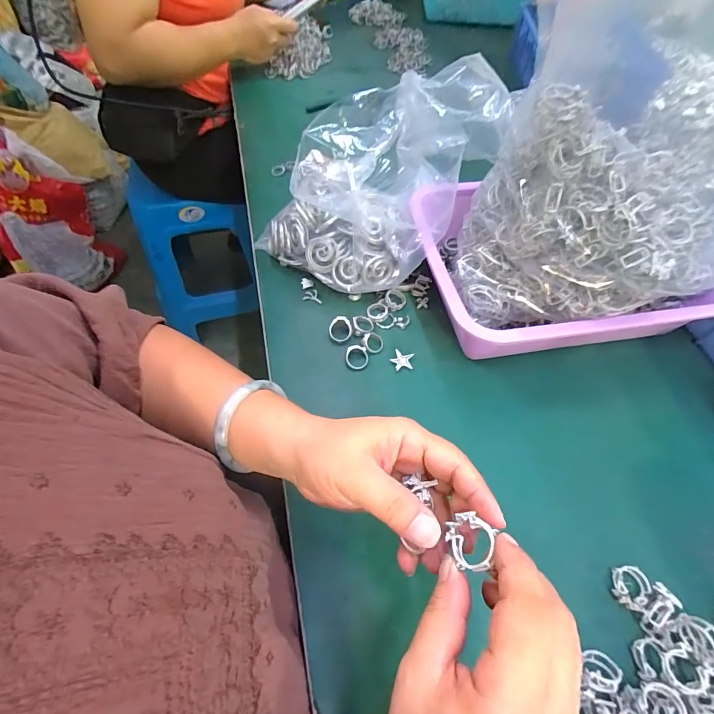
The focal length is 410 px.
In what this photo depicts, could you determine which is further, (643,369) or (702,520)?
(643,369)

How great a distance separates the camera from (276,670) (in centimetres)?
22.9

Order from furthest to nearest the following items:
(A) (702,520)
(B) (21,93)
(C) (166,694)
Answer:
1. (B) (21,93)
2. (A) (702,520)
3. (C) (166,694)

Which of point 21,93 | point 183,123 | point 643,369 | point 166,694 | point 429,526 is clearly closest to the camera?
point 166,694

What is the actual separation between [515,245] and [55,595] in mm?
362

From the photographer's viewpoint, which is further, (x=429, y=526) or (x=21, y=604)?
(x=429, y=526)

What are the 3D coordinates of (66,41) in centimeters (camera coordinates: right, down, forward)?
(-133.6, -144.9, 187.7)

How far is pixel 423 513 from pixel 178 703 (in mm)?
131

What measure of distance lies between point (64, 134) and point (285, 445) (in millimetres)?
1579

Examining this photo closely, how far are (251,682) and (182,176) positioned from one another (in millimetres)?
889

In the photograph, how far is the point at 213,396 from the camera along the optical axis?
30.5cm

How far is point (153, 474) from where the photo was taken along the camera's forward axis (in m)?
0.207

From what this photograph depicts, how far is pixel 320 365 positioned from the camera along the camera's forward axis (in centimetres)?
41.8

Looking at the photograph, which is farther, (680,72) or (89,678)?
(680,72)

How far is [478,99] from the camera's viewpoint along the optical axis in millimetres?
601

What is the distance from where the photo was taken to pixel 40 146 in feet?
4.110

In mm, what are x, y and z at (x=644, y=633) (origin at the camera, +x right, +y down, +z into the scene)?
(208, 201, 296)

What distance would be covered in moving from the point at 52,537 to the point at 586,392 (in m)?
0.432

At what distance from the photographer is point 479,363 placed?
42.4cm

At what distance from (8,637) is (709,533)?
1.518 feet

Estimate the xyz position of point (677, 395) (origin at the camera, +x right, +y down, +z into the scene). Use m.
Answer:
(0.327, 0.039, 0.416)

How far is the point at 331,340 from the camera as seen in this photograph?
43.0 centimetres

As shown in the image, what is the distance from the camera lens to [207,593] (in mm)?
195
